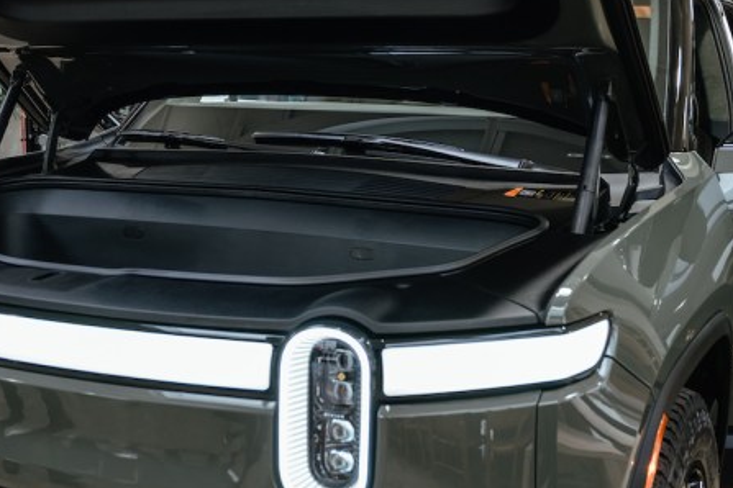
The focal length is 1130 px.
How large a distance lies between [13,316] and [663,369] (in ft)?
2.83

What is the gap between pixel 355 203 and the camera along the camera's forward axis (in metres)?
1.81

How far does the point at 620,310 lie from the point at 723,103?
1175mm

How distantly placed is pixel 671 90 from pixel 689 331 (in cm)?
64

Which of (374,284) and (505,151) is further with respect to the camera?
(505,151)

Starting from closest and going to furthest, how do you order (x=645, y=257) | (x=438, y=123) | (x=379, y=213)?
(x=645, y=257) < (x=379, y=213) < (x=438, y=123)

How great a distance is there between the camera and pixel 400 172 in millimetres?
1990

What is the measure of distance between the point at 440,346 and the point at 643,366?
1.11ft

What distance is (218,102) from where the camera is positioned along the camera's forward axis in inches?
103

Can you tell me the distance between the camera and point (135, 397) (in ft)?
4.54

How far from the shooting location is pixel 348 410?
1299 millimetres

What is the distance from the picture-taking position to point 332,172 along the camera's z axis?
202cm

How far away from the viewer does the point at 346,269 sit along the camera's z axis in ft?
6.49

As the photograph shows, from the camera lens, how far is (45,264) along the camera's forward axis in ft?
5.34

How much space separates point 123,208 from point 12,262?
0.46 m

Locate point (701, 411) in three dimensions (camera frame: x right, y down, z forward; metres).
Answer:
(0.54, 0.27, 1.81)

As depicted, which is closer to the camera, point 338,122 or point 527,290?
point 527,290

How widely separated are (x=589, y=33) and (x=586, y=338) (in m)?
0.50

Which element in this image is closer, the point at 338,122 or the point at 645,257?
the point at 645,257

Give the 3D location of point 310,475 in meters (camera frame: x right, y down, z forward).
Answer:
(-0.06, 0.26, 1.31)

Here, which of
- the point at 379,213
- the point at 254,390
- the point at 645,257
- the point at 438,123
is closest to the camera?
the point at 254,390

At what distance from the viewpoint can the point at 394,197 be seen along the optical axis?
1.81 metres

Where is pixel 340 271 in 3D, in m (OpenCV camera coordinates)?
(-0.04, 0.05, 1.99)
